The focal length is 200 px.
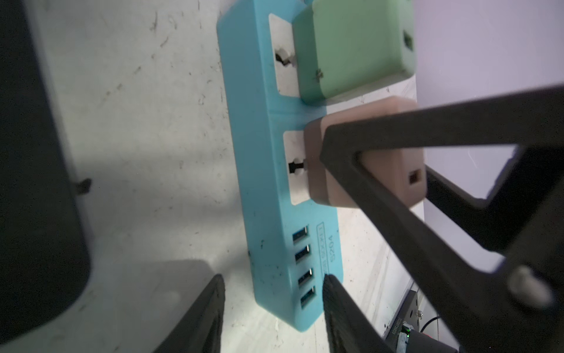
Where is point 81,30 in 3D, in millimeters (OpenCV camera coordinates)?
(-69, -47, 69)

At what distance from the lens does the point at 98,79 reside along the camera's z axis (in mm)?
72

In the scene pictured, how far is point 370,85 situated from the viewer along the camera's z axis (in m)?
0.086

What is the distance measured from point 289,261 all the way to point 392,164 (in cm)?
6.1

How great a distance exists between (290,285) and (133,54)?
11.6 centimetres

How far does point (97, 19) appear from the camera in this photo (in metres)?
0.072

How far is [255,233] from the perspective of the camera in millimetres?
108

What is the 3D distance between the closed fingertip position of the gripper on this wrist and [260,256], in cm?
1.8

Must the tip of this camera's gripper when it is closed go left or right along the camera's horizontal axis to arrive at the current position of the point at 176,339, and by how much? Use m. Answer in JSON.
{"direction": "left", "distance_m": 0.030}

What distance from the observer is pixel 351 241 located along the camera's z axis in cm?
20.2

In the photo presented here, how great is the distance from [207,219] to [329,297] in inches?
2.60

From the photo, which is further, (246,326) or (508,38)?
(508,38)

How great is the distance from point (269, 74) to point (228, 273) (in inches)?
3.75

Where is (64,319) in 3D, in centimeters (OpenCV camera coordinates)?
(-7.0, 4.5, 6.5)

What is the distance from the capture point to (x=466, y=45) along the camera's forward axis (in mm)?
412

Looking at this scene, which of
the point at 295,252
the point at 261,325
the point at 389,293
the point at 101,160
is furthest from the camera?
the point at 389,293

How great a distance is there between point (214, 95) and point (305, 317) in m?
0.117

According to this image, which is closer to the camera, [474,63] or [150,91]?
[150,91]

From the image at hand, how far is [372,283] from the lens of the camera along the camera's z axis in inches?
9.37

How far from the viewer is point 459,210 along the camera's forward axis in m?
0.097

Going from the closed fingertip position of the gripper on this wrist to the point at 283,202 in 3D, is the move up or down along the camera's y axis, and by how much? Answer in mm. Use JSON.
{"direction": "up", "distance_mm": 38}

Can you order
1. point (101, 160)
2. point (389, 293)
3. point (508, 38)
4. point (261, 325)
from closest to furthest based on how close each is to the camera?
point (101, 160) < point (261, 325) < point (389, 293) < point (508, 38)

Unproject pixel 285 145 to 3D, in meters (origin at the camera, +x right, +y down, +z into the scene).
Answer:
(0.004, -0.013, 0.095)

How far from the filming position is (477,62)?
407 millimetres

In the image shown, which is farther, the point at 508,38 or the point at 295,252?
the point at 508,38

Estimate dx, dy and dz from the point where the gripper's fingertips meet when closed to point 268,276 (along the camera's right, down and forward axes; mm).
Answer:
(-4, 0, 12)
